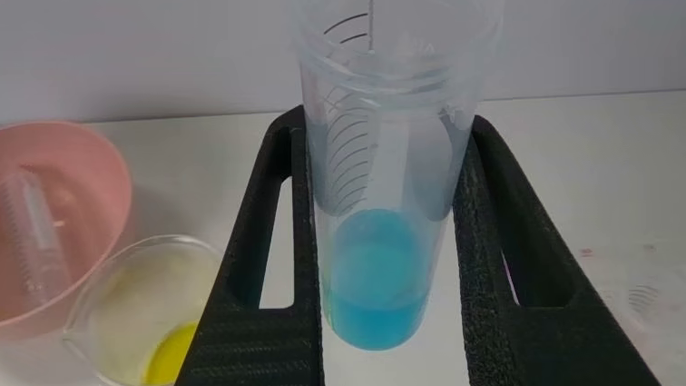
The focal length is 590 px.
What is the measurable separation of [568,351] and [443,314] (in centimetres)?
33.6

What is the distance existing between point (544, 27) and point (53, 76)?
379 millimetres

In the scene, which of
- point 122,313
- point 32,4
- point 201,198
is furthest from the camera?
point 201,198

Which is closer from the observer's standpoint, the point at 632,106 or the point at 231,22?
the point at 231,22

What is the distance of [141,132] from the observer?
0.49 m

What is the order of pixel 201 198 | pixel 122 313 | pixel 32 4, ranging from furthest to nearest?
pixel 201 198, pixel 32 4, pixel 122 313

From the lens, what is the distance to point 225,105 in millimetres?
489

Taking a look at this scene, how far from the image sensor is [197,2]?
39.6cm

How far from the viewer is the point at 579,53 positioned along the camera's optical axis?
460 mm

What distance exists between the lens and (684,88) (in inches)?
19.77

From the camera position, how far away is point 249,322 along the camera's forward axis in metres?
0.08

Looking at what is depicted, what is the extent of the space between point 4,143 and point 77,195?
0.06 meters

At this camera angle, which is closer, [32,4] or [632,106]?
[32,4]

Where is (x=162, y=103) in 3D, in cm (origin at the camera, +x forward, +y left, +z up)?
(48.0, 15.0, 7.5)

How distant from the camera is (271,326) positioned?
0.08m

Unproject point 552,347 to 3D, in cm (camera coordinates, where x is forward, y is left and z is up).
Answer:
(7.4, -2.6, -1.9)

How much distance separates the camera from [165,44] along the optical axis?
426 millimetres

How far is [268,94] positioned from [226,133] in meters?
0.05

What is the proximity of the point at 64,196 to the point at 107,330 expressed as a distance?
141 mm

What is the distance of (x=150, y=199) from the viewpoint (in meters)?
0.45

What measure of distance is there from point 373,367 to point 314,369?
0.32 m

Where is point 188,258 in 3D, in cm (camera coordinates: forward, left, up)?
(32.7, 8.6, -3.6)

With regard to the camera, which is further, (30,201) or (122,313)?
(30,201)
